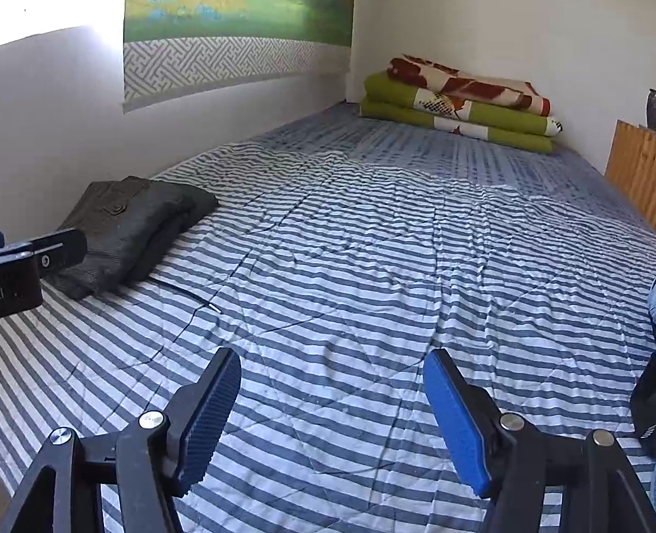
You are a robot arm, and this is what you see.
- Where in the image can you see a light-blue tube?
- Not in view
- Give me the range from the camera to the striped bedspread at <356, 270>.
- 451 millimeters
